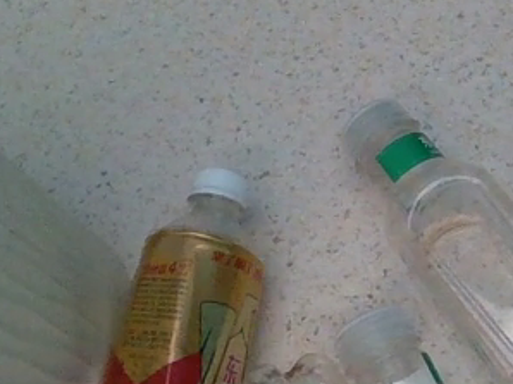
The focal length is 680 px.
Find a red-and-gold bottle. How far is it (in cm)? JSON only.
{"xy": [178, 367], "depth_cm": 30.4}
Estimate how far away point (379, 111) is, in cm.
35.3
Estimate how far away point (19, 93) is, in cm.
46.8
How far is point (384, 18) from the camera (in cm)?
43.0
